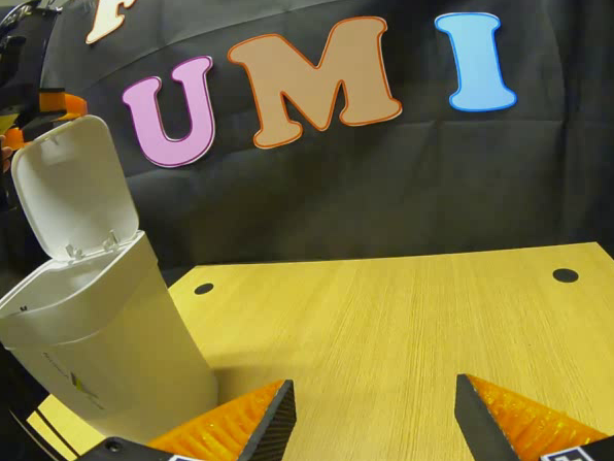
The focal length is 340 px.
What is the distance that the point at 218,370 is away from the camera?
1.606ft

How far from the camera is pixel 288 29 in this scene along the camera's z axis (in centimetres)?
66.5

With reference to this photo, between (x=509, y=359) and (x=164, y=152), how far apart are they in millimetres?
938

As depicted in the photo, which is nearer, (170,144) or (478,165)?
(478,165)

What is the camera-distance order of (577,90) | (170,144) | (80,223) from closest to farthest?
(80,223) → (577,90) → (170,144)

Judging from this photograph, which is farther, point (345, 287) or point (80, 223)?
point (345, 287)

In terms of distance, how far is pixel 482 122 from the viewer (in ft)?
2.071

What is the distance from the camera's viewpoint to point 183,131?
0.819 meters

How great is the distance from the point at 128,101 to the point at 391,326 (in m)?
0.936

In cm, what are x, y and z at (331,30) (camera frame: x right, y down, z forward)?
(3.1, -51.9, 64.4)

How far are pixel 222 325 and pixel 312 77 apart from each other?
2.041 feet

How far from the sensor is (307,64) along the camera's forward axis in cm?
68.8

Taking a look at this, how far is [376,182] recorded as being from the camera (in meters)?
0.747

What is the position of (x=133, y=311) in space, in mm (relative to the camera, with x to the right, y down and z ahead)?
(-180, 85, 302)

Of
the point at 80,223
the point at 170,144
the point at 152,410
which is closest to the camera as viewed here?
the point at 152,410

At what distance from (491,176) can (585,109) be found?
31.6 centimetres

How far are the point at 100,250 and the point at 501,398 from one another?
45.1 centimetres

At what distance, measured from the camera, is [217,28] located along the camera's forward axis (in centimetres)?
70.0

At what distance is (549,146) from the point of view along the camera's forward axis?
1.961 feet

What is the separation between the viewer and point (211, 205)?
34.54 inches

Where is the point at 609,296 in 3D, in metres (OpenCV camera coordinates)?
(0.534, 0.116, 0.413)

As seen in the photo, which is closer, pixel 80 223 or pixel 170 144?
pixel 80 223

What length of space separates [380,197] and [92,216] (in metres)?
0.593
